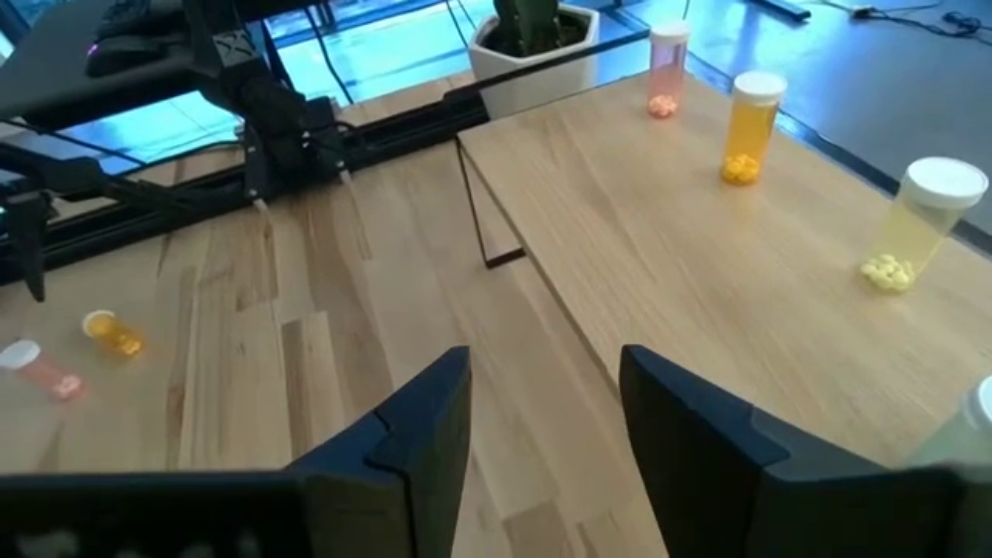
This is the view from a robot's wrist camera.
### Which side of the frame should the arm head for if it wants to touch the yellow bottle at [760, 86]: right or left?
Right.

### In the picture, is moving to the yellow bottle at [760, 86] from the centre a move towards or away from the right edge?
Towards.

